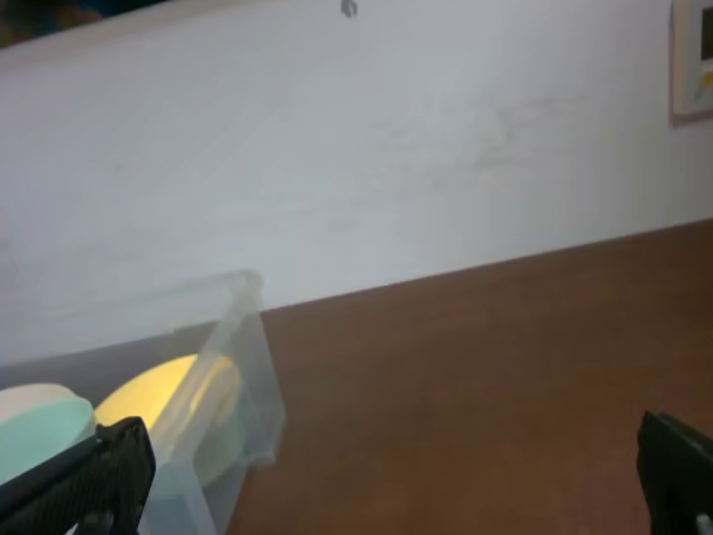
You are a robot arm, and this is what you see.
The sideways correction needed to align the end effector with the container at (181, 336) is eighteen centimetres left.
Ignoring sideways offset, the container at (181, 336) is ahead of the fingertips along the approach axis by twenty-nine centimetres.
